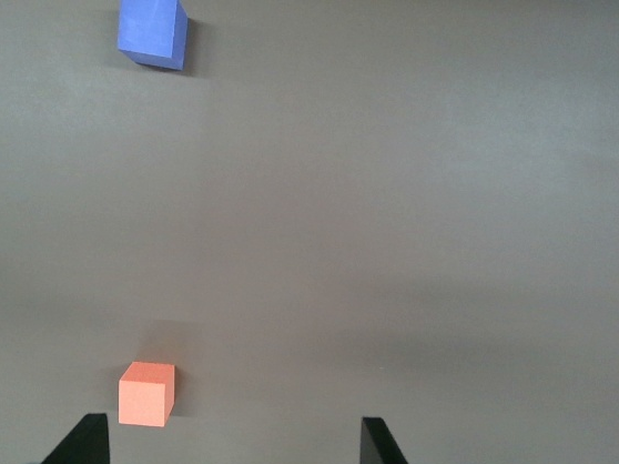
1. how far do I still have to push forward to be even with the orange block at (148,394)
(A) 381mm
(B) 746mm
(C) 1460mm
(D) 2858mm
A
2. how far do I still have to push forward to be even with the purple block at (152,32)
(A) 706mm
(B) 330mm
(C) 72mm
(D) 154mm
B
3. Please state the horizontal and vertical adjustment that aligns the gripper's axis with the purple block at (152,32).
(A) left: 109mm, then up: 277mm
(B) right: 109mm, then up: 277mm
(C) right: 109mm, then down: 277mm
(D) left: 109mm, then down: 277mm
A
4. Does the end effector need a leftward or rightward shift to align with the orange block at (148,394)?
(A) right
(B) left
B
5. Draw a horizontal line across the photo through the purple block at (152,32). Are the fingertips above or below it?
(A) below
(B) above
A
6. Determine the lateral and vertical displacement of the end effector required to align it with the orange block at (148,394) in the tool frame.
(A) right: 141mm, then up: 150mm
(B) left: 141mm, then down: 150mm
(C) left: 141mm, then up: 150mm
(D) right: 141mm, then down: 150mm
B
